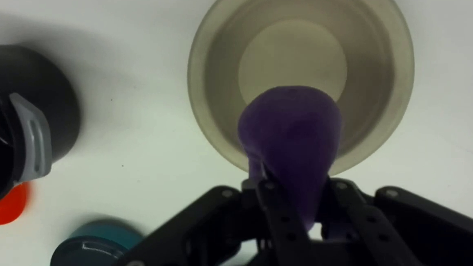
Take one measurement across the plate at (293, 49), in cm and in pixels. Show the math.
Actual size: about 16.0 cm
Edge pixels: (188, 81), (413, 81)
Apparent size = 413 - 188 = 225 px
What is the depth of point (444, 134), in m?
0.252
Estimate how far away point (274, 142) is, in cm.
14.0
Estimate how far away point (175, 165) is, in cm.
28.8
